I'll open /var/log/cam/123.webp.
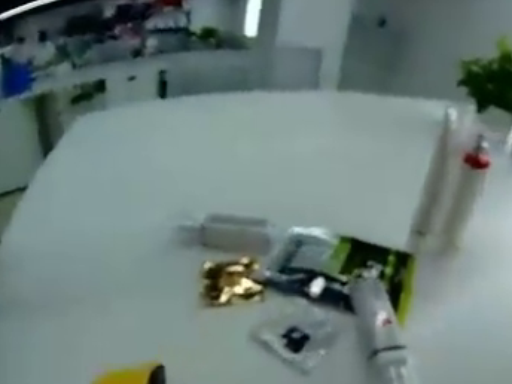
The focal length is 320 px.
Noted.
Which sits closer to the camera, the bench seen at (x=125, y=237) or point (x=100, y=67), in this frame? the bench seen at (x=125, y=237)
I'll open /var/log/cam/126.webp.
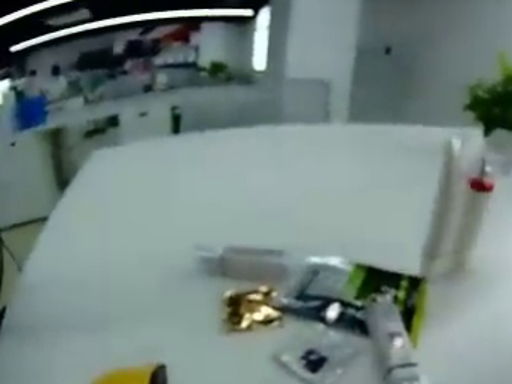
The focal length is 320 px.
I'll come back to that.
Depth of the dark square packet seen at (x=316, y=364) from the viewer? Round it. approximately 0.25 m
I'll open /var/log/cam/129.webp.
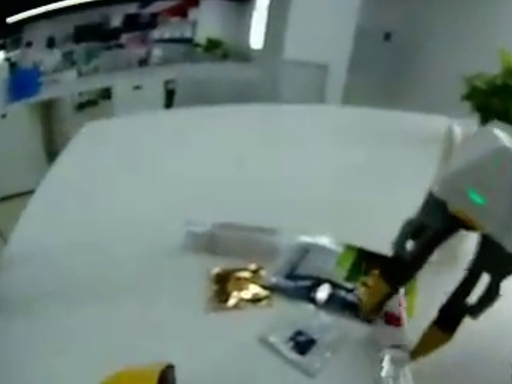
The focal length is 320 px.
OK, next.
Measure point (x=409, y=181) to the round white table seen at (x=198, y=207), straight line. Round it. approximately 0.41 m
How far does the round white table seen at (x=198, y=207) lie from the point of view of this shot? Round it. approximately 0.47 m
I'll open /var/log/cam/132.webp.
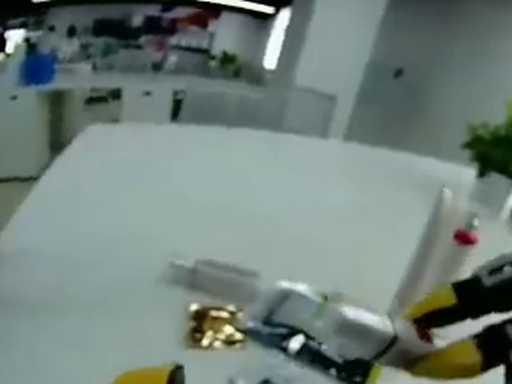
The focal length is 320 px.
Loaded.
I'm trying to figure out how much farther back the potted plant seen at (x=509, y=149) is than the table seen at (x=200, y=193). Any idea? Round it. approximately 0.19 m
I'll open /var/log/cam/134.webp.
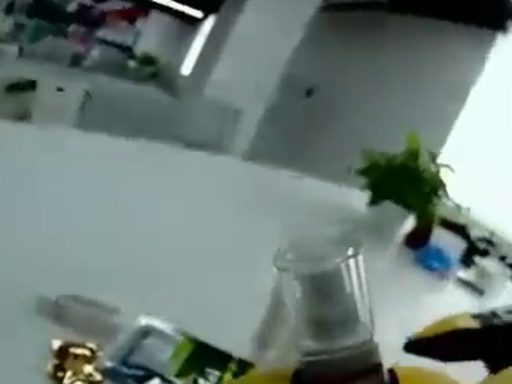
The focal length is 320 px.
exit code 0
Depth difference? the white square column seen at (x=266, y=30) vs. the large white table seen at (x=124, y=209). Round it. approximately 2.02 m
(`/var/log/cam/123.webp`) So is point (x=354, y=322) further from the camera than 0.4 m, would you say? no
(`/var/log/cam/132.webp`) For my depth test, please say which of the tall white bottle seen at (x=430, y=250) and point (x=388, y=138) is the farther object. point (x=388, y=138)
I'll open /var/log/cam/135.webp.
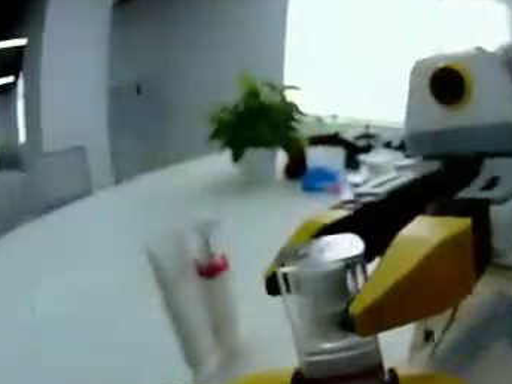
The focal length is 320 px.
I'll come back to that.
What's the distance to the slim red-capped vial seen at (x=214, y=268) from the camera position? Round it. approximately 0.33 m
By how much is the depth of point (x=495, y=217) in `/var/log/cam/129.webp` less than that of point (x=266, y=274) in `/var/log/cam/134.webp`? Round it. 0.42 m
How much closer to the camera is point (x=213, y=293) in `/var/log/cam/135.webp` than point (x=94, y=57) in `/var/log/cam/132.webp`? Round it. 4.04 m
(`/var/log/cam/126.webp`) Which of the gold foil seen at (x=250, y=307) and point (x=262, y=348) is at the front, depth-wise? point (x=262, y=348)
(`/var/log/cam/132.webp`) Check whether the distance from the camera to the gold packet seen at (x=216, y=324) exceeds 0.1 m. yes
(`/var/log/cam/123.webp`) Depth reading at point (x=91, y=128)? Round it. approximately 0.82 m
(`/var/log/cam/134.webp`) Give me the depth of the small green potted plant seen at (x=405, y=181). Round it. approximately 0.97 m
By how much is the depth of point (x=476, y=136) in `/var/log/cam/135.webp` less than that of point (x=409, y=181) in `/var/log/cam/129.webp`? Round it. 0.44 m
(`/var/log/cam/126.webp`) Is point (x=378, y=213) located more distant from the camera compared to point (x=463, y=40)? no
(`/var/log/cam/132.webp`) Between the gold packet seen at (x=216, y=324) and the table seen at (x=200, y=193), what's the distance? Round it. approximately 0.33 m
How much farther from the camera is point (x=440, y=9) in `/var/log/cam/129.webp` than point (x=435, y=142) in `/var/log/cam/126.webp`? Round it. 1.16 m
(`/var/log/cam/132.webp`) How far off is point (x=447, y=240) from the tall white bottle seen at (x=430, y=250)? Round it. approximately 0.03 m
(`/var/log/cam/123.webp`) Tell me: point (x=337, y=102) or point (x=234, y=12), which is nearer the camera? point (x=337, y=102)
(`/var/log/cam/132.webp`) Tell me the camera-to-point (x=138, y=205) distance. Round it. approximately 0.53 m
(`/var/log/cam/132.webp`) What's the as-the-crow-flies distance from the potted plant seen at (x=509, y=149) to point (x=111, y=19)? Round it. approximately 5.51 m
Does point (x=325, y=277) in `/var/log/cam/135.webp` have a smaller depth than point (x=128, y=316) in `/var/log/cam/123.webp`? yes
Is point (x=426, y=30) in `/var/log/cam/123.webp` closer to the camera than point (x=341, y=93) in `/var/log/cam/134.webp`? yes
